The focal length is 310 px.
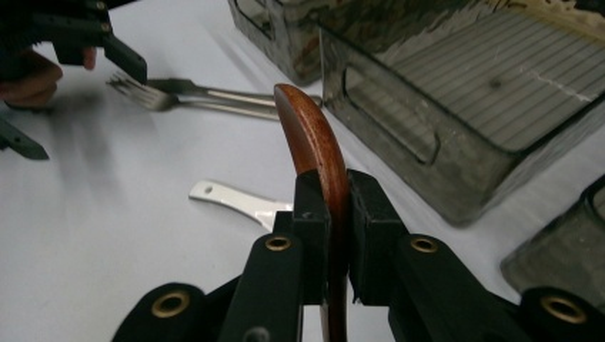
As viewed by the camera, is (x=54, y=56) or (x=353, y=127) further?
(x=54, y=56)

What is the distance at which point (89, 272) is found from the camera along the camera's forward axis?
0.667ft

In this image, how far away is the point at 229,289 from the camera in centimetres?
6.4

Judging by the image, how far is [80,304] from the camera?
0.192 m

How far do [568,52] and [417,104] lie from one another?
22.1 centimetres

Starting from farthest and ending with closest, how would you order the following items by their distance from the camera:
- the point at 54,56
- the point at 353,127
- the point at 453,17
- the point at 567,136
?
the point at 54,56, the point at 453,17, the point at 353,127, the point at 567,136

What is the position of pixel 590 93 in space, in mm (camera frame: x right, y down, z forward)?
(227, -62, 244)

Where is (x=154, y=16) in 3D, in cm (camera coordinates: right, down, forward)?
(-19.2, -20.2, 40.1)

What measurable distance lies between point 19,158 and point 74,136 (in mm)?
49

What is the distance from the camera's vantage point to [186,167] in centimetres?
24.7

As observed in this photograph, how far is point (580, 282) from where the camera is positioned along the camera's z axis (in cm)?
12.8

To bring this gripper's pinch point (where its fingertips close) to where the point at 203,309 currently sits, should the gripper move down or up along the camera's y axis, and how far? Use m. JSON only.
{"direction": "down", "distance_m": 0.018}

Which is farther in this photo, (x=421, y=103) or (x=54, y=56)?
(x=54, y=56)

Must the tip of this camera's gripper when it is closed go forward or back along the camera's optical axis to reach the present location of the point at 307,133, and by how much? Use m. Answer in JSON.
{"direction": "back", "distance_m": 0.023}

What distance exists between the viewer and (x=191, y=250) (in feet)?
0.670

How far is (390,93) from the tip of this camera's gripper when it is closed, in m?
0.094

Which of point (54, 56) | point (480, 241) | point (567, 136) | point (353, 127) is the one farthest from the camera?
point (54, 56)

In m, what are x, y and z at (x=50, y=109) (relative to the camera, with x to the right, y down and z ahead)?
(-0.254, -0.063, 0.311)

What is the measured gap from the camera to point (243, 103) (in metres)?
0.280

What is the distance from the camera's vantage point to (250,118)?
10.65 inches

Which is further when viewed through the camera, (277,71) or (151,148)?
(277,71)

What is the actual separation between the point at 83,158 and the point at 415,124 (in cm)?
26.9

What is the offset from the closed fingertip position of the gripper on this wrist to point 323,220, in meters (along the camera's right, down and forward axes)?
(-0.004, 0.005, -0.041)

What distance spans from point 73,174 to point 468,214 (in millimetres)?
298

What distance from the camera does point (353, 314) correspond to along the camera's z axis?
17.1 cm

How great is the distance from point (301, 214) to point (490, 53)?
0.982 feet

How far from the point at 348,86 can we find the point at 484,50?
0.544ft
